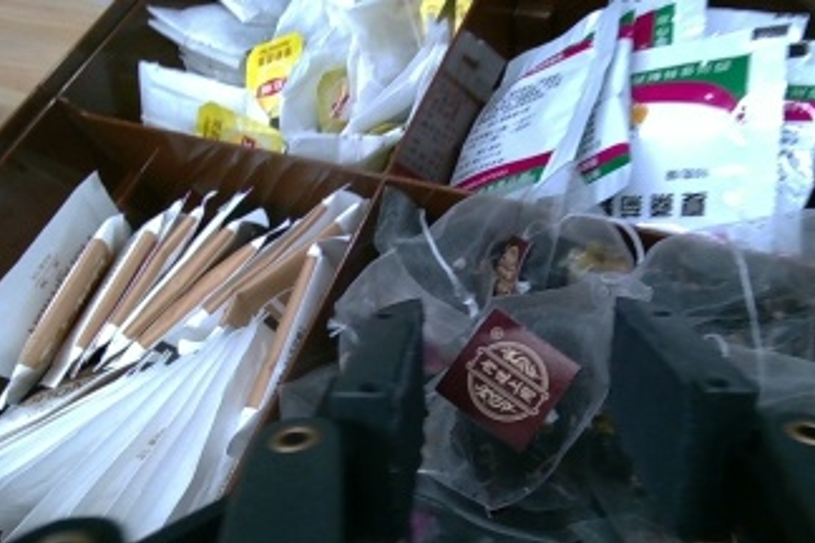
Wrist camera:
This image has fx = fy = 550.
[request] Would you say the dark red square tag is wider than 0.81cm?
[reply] Yep.
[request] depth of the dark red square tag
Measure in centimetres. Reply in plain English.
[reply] The depth of the dark red square tag is 10.3cm.
